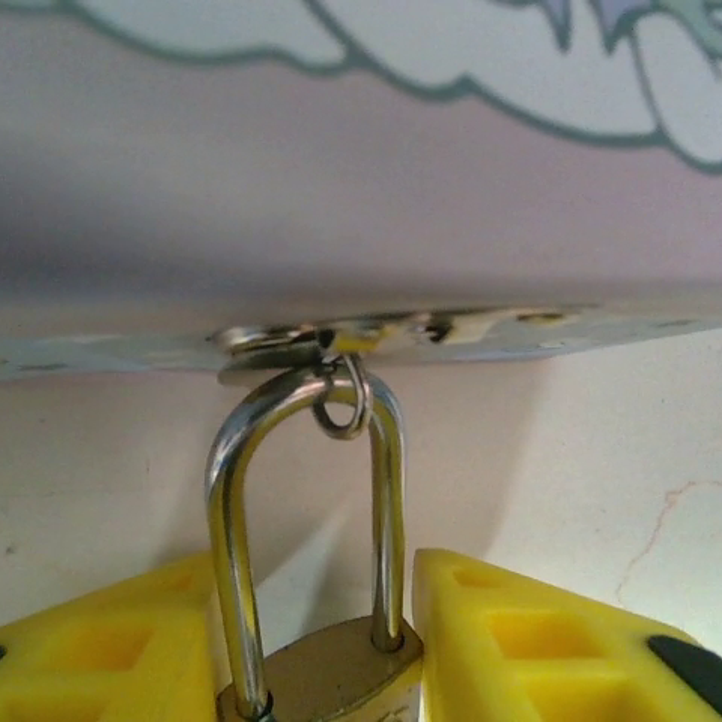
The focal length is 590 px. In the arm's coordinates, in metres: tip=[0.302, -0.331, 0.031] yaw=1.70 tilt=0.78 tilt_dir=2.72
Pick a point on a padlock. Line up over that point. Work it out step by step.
Padlock: at (321, 685)
Going straight down, the gripper lands at: (299, 568)
Error right in the image ≈ -0.007 m (measured parallel to the ground, though from here the point appears right of the landing spot)
Error up in the image ≈ -0.011 m
Image right, in the arm's axes = (cos(yaw), sin(yaw)) = (cos(1.70), sin(1.70)) = (-0.129, 0.992)
Image up, in the arm's axes = (-sin(yaw), cos(yaw)) = (-0.992, -0.129)
Move = error right * image right + error up * image up = -0.007 * (-0.129, 0.992) + (-0.011) * (-0.992, -0.129) = (0.012, -0.006) m
Target = tip + move = (0.302, -0.331) + (0.012, -0.006) = (0.314, -0.337) m
Length of the move = sqrt(0.012^2 + (-0.006)^2) = 0.013 m
Already lined up (within 0.02 m)? 0.013 < 0.02, so yes
